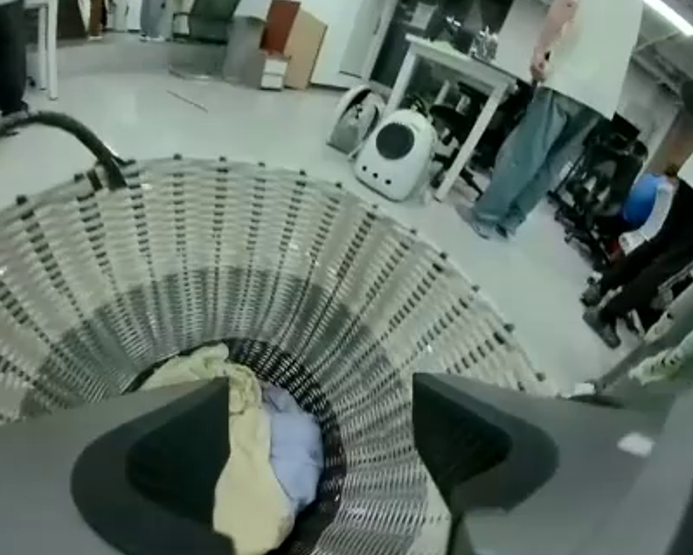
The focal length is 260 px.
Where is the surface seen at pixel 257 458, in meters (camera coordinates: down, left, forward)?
(0.232, 0.107, 0.287)

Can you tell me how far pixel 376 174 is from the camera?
118.0 centimetres

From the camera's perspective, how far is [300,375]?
1.255 feet

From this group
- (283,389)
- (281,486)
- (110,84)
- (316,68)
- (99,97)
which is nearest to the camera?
(281,486)

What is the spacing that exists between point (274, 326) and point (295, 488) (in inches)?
8.59

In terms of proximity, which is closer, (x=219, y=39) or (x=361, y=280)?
(x=361, y=280)

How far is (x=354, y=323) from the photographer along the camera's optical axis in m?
0.32

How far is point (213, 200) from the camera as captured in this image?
23.4 cm

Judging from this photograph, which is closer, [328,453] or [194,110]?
[328,453]

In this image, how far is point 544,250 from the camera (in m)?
1.68

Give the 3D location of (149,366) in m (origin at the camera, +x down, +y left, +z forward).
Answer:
(0.134, 0.274, 0.307)

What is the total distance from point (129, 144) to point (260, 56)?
1941 mm

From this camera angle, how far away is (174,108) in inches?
49.54

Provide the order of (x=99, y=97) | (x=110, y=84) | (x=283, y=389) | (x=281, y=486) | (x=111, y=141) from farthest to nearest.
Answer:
(x=110, y=84) > (x=99, y=97) > (x=111, y=141) > (x=283, y=389) > (x=281, y=486)

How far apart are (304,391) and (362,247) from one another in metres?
0.24

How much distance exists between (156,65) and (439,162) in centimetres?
322.9

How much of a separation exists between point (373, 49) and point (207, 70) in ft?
10.16

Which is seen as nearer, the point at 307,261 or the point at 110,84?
the point at 307,261

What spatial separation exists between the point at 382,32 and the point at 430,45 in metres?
4.01

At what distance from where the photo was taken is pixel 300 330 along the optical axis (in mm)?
365

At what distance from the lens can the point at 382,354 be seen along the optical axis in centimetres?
29.3

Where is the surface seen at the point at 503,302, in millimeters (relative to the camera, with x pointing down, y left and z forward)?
(110, -636, 991)

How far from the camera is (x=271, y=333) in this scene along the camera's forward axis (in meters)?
0.38
